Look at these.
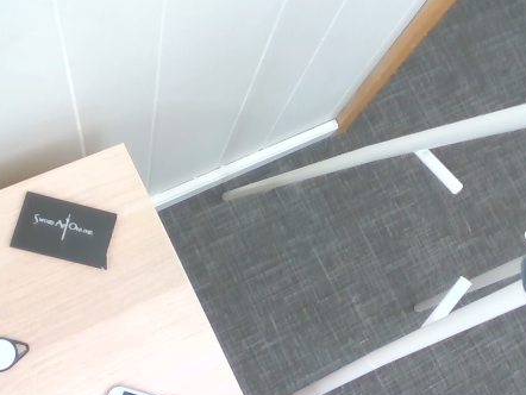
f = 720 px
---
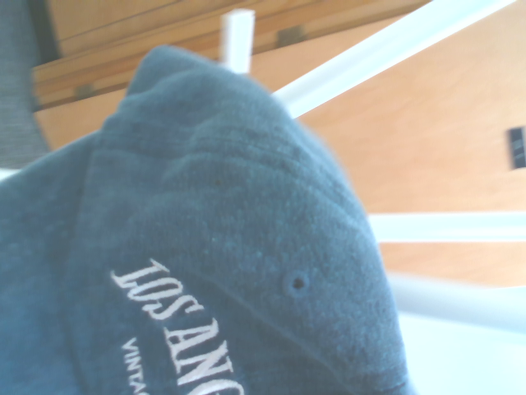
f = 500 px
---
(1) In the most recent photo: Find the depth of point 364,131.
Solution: From where the picture was taken, point 364,131 is about 1.25 m away.
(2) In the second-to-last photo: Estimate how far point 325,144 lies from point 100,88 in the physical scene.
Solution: The segment joining point 100,88 and point 325,144 has a length of 0.86 m.
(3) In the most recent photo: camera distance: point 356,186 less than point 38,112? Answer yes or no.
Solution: yes
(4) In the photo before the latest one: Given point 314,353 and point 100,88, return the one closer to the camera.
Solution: Of point 100,88 and point 314,353, the one nearer the lens is point 100,88.
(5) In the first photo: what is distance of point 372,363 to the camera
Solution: The camera's distance to point 372,363 comes out to 0.77 m.
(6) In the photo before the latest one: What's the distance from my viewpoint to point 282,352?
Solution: The camera is separated from point 282,352 by 1.46 m.
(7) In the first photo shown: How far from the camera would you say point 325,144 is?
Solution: As far as I can tell, point 325,144 is 1.58 m from the camera.
